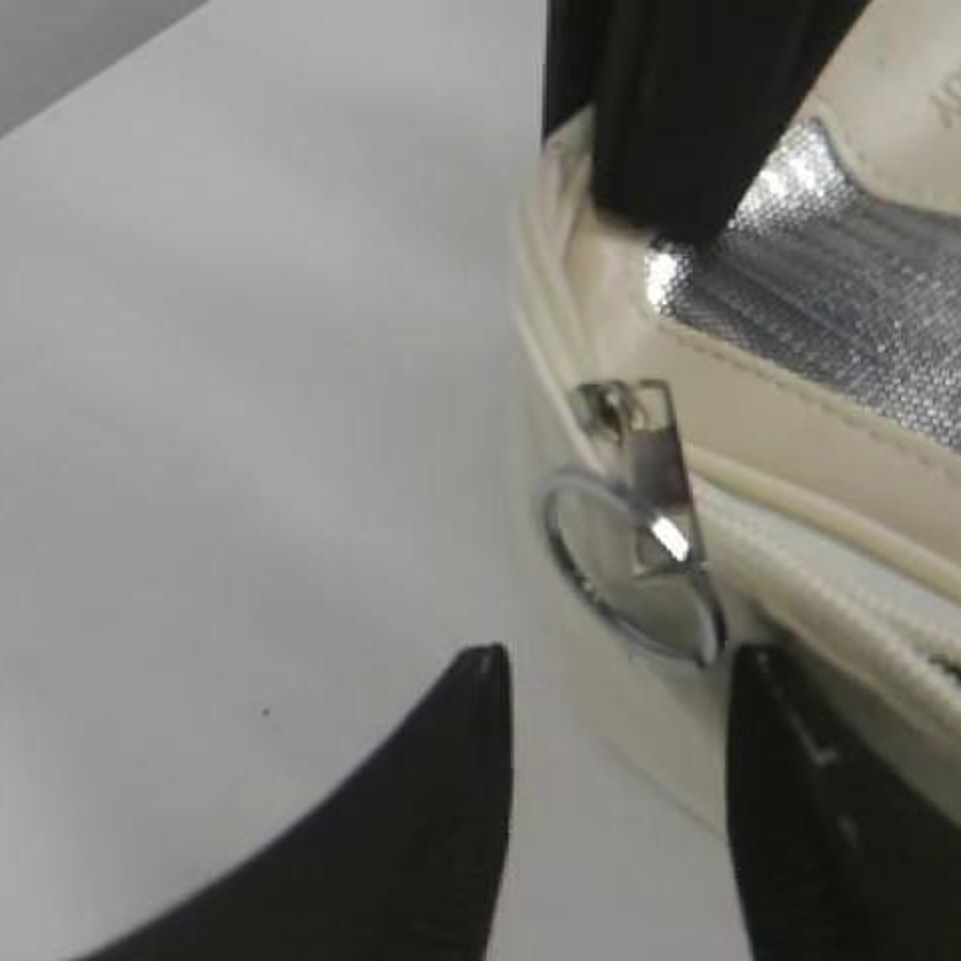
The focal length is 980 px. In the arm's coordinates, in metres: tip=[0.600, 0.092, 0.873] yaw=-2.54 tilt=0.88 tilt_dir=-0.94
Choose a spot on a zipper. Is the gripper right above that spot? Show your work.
Zipper: pixel (899, 603)
Going straight down, the gripper lands at: (627, 862)
Error right in the image ≈ 0.030 m
Error up in the image ≈ 0.011 m
Image right, in the arm's axes = (cos(yaw), sin(yaw)) = (cos(-2.54), sin(-2.54)) = (-0.824, -0.566)
Image up, in the arm's axes = (-sin(yaw), cos(yaw)) = (0.566, -0.824)
Move = error right × image right + error up × image up = 0.030 × (-0.824, -0.566) + 0.011 × (0.566, -0.824) = (-0.018, -0.026) m
Goal = tip + move = (0.600, 0.092) + (-0.018, -0.026) = (0.582, 0.066) m
Distance to move = √((-0.018)² + (-0.026)²) = 0.032 m
Lined up (within 0.02 m)? 0.032 ≥ 0.02, so no
